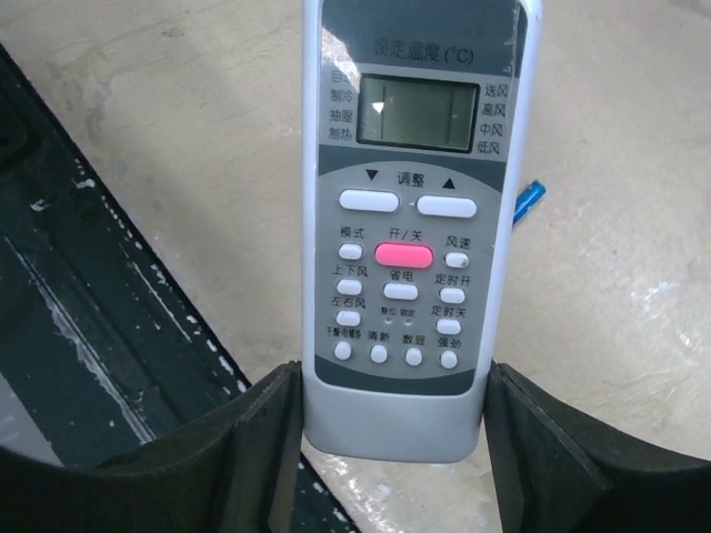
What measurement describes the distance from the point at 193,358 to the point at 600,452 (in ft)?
0.893

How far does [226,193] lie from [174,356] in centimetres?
10.5

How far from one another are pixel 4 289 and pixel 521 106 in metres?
0.329

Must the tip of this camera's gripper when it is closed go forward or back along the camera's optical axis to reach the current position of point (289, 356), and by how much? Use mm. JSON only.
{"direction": "forward", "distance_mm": 151}

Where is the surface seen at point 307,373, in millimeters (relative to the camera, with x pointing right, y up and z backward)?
(-13, -29, -134)

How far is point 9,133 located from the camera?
1.051ft

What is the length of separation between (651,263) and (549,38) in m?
0.158

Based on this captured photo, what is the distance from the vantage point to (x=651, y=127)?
289mm

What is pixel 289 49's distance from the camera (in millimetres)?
319

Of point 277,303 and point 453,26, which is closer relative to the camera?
point 453,26

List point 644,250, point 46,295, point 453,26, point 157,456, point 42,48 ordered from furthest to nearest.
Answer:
point 42,48
point 46,295
point 644,250
point 453,26
point 157,456

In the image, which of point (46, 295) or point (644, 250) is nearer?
point (644, 250)

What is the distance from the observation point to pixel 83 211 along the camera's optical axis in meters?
0.319

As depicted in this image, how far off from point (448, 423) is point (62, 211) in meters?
0.291

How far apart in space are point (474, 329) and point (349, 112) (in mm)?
63

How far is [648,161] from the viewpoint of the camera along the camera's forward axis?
0.941ft

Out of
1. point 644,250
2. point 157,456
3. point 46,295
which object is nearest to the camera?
point 157,456

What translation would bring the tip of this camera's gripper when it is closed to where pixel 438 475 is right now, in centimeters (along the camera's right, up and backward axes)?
(3.7, -9.7, -13.4)

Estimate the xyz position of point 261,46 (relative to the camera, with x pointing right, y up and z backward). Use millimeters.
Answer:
(-60, 143, -321)

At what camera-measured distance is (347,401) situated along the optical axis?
0.134m

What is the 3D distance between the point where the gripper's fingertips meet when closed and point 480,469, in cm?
17.3

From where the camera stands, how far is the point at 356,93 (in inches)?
4.31

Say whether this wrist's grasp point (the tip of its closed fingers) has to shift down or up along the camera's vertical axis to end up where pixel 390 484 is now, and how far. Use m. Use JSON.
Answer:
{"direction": "down", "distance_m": 0.102}

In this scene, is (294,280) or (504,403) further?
(294,280)

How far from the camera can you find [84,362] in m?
0.303

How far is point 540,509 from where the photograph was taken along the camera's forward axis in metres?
0.081

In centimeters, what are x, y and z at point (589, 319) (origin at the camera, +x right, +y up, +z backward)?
(14.3, -3.2, -28.1)
